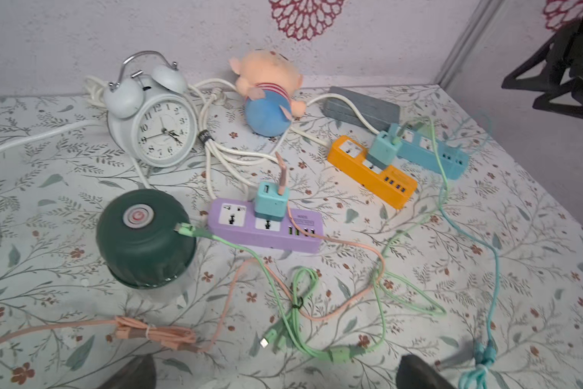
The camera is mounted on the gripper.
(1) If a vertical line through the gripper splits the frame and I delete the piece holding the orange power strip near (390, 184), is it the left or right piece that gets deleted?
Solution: right
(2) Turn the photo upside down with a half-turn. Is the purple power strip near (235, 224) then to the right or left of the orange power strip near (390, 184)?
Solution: right
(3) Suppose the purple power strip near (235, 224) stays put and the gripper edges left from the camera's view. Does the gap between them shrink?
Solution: yes
